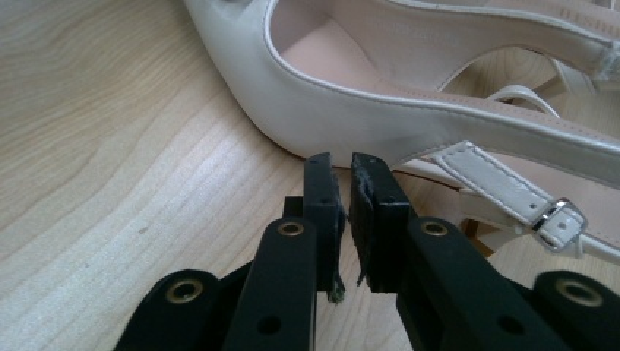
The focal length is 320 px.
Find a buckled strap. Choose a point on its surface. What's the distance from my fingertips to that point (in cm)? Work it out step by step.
Where the fingertips would meet: at (338, 181), depth ≈ 11.2 cm
Buckled strap: at (552, 215), depth ≈ 8.0 cm
Forward = object depth - fingertip depth = 8.0 - 11.2 = -3.2 cm
Right of the fingertips ≈ 5.2 cm
Down from the fingertips ≈ 0.8 cm
Straight-line distance = √(forward² + right² + down²) = √((-3.2)² + 5.2² + 0.8²) = 6.2 cm
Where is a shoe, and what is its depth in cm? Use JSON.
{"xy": [337, 68], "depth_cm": 16.6}
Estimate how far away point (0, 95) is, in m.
0.117
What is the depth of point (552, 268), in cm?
16.9
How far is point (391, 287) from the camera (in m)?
0.082
